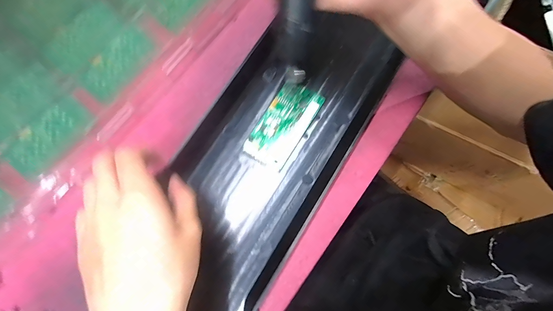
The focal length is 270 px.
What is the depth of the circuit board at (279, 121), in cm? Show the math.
Endpoints: (305, 86), (258, 162)
Physical span ≈ 9.7 cm
Apparent span = √((305 − 258)² + (162 − 86)²) = 89 px
Depth = focal length × physical span / apparent span = 270 × 9.7 / 89 = 29.4 cm
